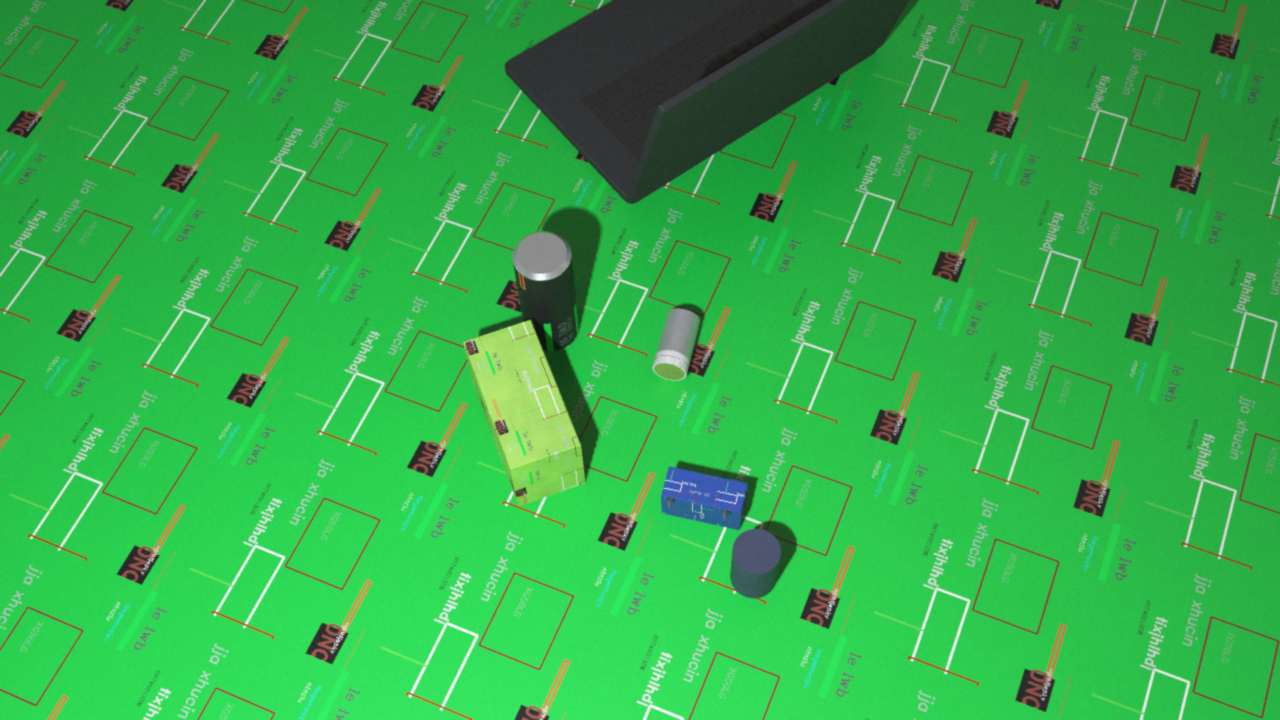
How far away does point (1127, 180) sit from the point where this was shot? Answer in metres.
1.53 m.
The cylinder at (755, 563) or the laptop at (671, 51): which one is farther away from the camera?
The laptop.
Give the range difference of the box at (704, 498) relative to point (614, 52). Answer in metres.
-0.29 m.
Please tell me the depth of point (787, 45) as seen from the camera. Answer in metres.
1.39 m.
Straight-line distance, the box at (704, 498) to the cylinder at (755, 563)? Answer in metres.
0.08 m.
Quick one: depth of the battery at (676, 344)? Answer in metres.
1.41 m.
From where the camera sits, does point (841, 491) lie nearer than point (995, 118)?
Yes.
